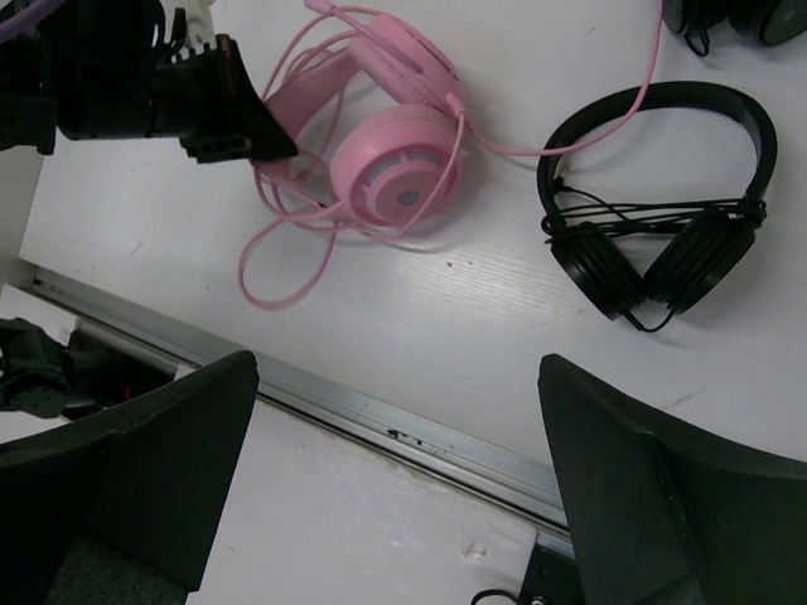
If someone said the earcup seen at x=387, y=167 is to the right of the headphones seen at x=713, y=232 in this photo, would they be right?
No.
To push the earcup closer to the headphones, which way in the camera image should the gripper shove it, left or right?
Right.
